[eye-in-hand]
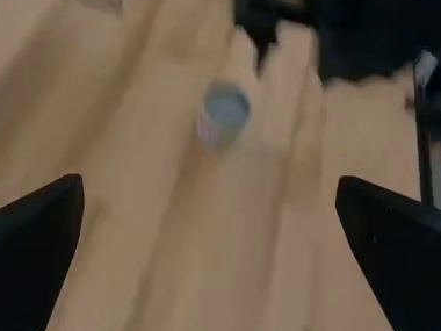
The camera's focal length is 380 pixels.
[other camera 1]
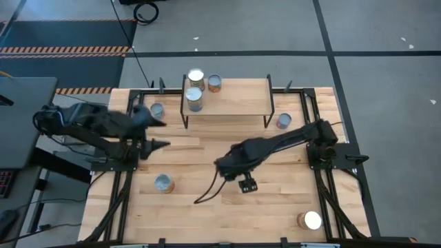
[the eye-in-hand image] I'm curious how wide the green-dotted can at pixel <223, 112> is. roughly 6.0 cm
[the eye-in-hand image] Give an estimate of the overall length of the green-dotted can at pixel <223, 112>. I make the green-dotted can at pixel <223, 112> about 8.8 cm.
